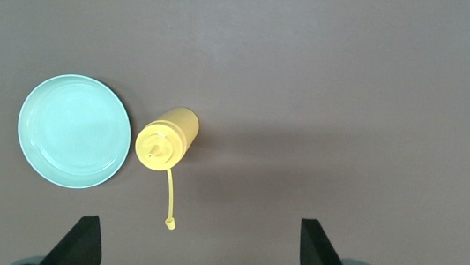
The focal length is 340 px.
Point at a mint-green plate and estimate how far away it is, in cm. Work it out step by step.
Pixel: (74, 123)
Opposite edges: (18, 131), (130, 131)
Span in the image = 130 − 18 = 112 px
Physical span ≈ 19.8 cm
Depth = focal length × physical span ÷ span in the image = 340 × 19.8 ÷ 112 = 60.1 cm
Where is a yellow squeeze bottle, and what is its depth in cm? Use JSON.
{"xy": [164, 141], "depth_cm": 42.4}
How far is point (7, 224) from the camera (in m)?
0.63
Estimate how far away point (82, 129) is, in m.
0.60
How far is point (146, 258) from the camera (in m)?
0.63
